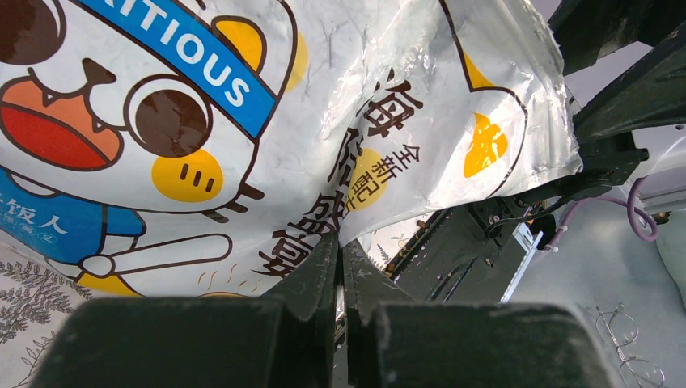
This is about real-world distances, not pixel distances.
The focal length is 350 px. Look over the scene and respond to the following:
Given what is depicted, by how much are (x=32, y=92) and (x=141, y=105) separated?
29 millimetres

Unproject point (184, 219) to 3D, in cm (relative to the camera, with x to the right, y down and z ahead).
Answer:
(-6.4, 0.9, 13.7)

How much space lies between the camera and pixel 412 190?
12.4 centimetres

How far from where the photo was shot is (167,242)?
0.146 meters

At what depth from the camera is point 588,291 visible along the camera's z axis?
1.654ft

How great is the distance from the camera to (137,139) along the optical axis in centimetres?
11.2

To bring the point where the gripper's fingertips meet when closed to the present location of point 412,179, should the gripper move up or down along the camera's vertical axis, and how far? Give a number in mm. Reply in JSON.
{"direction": "up", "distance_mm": 25}

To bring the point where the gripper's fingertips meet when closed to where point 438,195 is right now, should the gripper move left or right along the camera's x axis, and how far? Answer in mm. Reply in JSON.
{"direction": "right", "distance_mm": 35}

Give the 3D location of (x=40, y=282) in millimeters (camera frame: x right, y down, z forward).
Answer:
(-203, 56, 229)

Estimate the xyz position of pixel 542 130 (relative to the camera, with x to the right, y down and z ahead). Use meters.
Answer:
(0.078, -0.027, 0.136)

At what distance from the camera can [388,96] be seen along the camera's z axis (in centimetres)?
12.6

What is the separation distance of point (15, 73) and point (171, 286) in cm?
10.1

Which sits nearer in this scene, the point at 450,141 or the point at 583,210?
the point at 450,141

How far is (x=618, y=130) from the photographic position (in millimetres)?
151

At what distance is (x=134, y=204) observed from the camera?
0.129 metres

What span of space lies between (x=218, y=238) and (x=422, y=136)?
0.093 m

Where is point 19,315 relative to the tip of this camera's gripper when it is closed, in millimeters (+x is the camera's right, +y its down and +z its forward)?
(-206, 57, 71)

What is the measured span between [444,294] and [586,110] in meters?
0.276

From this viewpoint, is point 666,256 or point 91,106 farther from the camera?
point 666,256

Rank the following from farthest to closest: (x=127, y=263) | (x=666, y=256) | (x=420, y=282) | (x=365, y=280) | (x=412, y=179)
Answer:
(x=666, y=256) > (x=420, y=282) > (x=127, y=263) > (x=412, y=179) > (x=365, y=280)

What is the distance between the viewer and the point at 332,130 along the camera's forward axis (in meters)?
0.121

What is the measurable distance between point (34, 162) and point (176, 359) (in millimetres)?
123

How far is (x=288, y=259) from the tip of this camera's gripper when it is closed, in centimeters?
2.5

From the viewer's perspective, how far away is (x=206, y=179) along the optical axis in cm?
12.5

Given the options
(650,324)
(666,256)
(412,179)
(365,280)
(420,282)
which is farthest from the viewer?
(666,256)

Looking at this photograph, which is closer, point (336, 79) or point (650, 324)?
point (336, 79)

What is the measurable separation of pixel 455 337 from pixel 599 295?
0.620 meters
